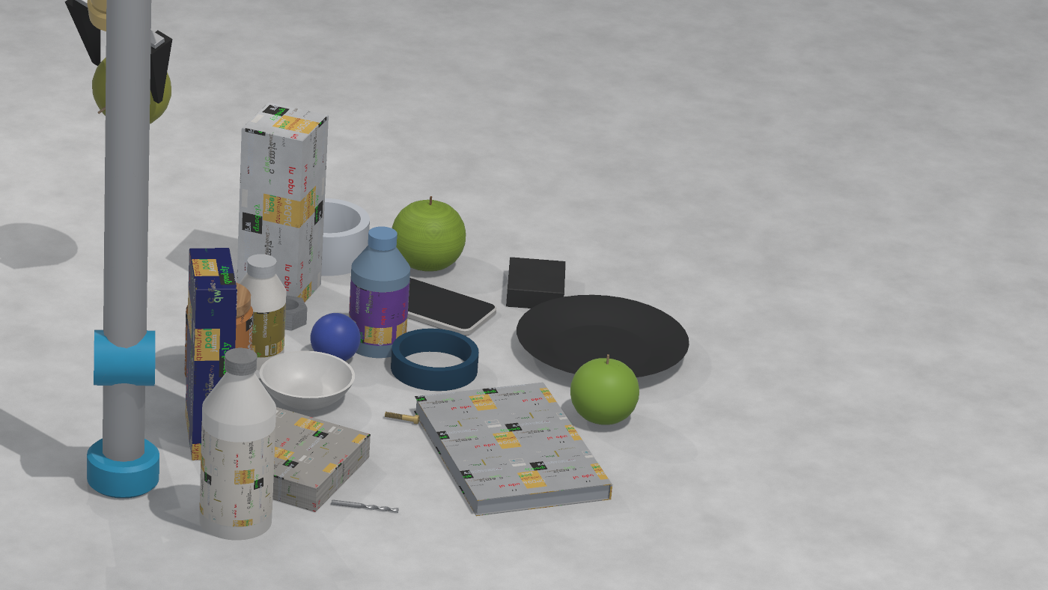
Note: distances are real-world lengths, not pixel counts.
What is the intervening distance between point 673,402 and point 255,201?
494 millimetres

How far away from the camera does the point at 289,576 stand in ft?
9.704

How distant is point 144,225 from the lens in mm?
2968

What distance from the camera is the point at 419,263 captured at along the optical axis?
11.435ft

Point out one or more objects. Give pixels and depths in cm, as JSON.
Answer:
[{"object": "bottle", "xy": [237, 452], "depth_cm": 296.0}]

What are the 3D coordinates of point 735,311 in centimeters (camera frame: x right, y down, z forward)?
(23.3, 1.8, 348.6)

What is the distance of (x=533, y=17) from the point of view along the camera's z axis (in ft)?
13.696

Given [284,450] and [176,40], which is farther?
[176,40]

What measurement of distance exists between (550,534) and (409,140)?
883mm

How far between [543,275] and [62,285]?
525 millimetres

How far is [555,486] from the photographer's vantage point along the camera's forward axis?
3098mm

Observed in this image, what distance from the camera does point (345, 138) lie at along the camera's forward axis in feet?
12.491

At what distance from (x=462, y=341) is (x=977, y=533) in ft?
1.928

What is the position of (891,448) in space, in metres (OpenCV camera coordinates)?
(0.378, 0.157, 3.246)

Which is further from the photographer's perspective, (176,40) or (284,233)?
(176,40)

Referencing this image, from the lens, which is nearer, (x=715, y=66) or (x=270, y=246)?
(x=270, y=246)

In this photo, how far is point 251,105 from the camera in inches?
152.40

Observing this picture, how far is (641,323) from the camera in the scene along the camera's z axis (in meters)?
3.424
